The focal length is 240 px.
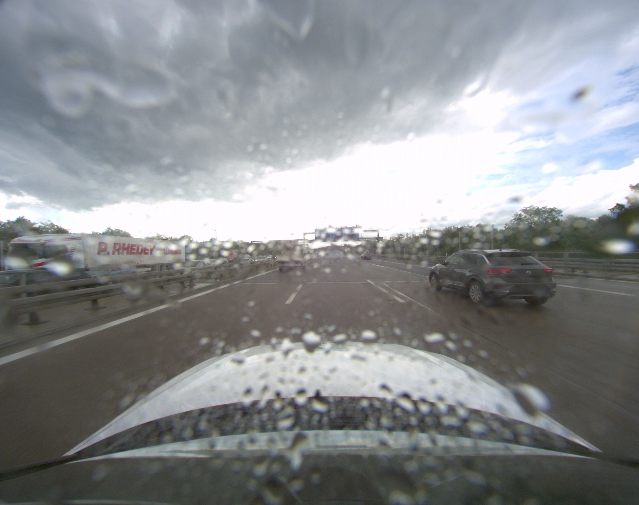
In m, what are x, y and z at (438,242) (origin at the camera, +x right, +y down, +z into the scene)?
(17.70, -1.30, 36.90)

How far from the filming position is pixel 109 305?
6813 mm

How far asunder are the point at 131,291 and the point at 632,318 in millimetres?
12701

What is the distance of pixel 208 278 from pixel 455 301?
12741mm

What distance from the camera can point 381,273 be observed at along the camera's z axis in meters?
16.8

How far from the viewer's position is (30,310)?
191 inches

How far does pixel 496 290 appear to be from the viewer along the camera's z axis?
19.2 feet

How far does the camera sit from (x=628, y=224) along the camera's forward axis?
127 feet

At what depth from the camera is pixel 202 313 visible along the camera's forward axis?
600 cm

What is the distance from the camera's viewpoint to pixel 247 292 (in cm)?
906

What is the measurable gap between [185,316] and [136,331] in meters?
1.15

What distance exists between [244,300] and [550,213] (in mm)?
72153

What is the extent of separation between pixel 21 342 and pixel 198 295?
463 centimetres

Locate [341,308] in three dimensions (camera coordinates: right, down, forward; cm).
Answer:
(45, 149, 625)

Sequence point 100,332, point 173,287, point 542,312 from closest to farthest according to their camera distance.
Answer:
point 100,332, point 542,312, point 173,287

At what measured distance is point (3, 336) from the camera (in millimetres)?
4282

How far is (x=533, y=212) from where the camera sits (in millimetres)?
56646

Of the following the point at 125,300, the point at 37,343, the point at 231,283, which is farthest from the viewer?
the point at 231,283

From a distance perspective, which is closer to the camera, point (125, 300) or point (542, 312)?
point (542, 312)

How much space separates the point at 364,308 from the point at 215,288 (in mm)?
7307

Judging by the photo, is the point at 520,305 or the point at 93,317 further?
the point at 93,317

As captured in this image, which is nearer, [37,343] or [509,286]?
[37,343]

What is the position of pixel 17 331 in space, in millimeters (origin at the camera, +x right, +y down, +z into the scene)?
(-5759, 1496, 4498)
